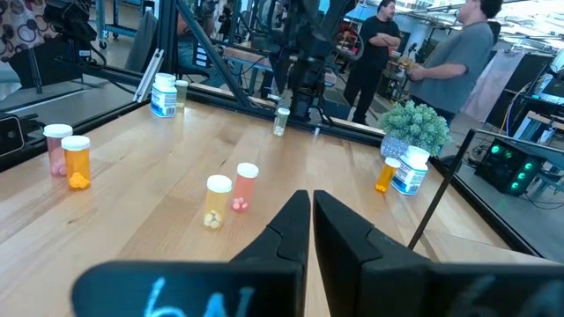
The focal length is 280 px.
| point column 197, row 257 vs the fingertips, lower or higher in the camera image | lower |
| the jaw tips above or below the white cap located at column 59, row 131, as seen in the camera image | below |
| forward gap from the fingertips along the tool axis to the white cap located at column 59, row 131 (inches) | 9 |
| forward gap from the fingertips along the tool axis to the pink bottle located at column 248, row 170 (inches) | 9 |
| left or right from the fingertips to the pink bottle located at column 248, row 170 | left |
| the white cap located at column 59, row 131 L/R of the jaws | left |
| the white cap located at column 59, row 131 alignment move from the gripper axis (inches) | 11 to the left; 1 down |
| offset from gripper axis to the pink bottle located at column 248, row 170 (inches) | 2 to the left; 3 down |
